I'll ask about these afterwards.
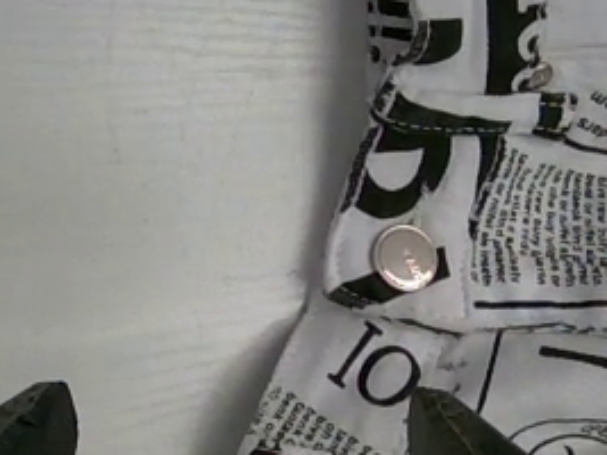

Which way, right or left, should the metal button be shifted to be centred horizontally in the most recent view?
left

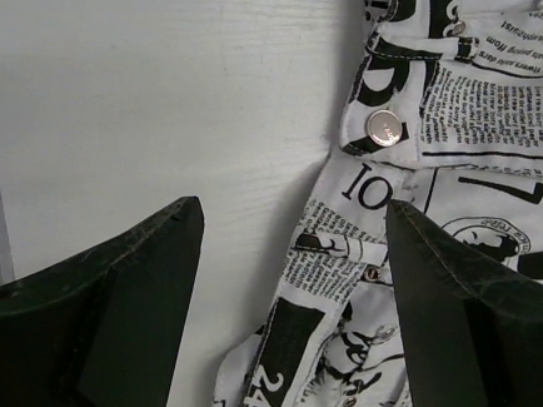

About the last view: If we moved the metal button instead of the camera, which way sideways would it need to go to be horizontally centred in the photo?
left

